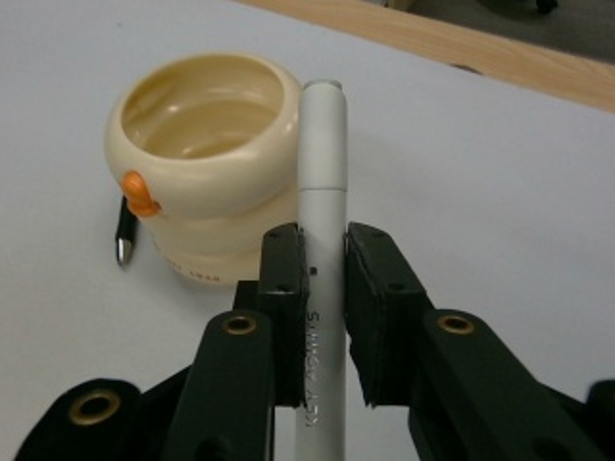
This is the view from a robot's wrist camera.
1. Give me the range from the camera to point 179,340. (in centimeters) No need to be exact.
The camera is 23 centimeters from point 179,340.
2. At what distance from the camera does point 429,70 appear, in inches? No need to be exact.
Looks like 14 inches.
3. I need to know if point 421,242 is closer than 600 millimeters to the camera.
Yes.
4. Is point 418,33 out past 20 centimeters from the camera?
Yes.
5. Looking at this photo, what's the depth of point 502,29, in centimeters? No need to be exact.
Somewhere near 146 centimeters.
